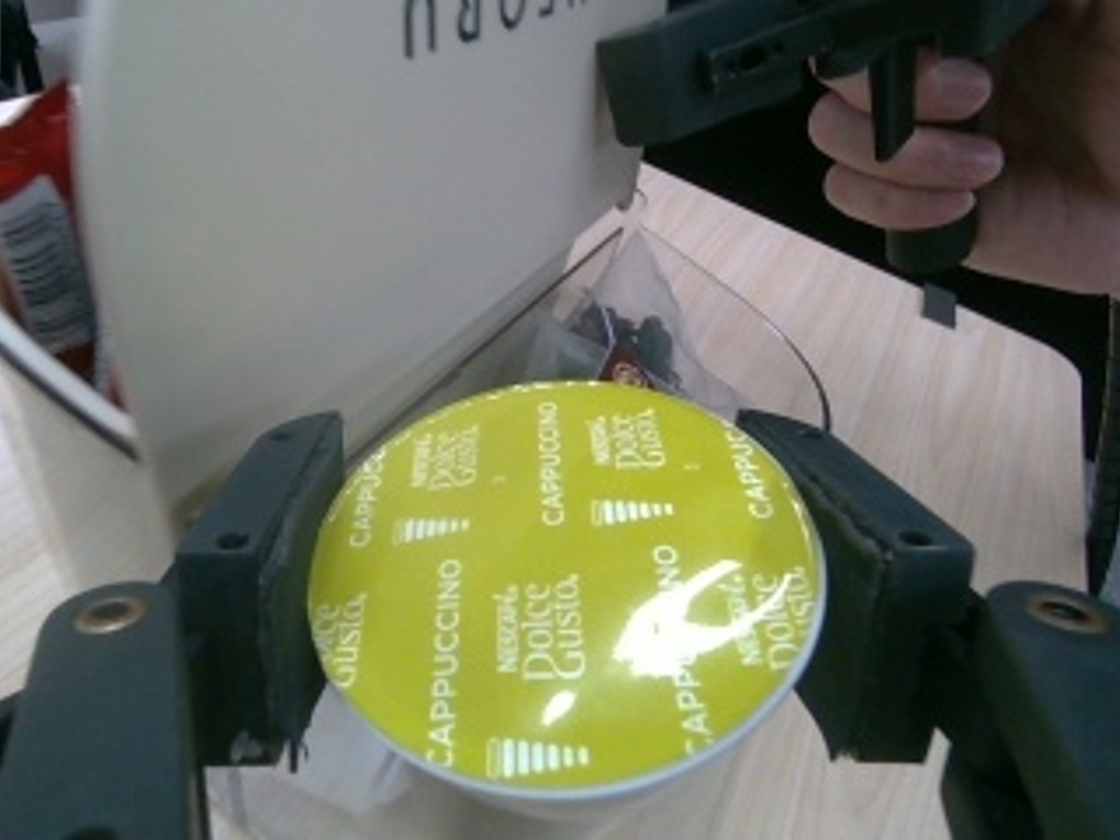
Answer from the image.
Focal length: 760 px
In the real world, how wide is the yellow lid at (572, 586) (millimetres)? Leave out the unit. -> 50
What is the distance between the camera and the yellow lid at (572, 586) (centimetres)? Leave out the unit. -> 7.4
